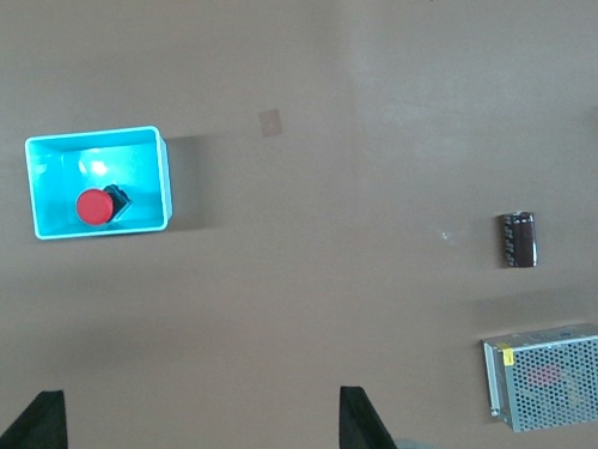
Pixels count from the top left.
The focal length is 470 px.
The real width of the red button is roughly 1.5 inches.
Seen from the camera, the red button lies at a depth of 19.0 inches.
